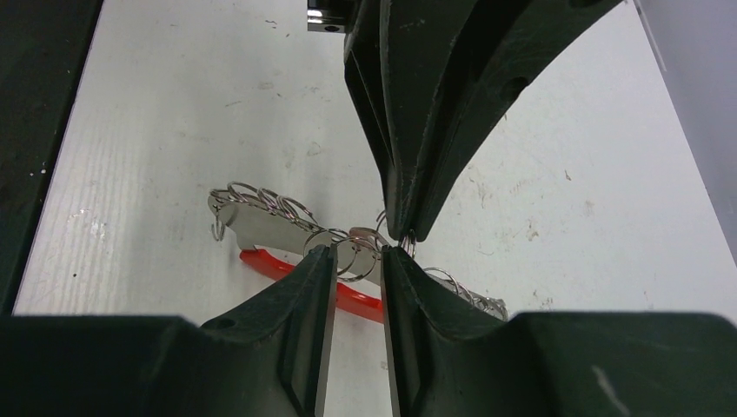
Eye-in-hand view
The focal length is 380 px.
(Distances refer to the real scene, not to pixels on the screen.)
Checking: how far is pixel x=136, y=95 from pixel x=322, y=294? 19.9 cm
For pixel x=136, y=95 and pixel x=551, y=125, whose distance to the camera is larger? pixel x=551, y=125
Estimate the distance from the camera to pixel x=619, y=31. 57.0 cm
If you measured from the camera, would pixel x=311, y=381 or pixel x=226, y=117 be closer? pixel x=311, y=381
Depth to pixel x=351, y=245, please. 16.1 cm
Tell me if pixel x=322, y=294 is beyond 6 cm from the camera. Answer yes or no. yes
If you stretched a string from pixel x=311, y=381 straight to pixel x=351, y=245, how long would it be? 7.3 cm
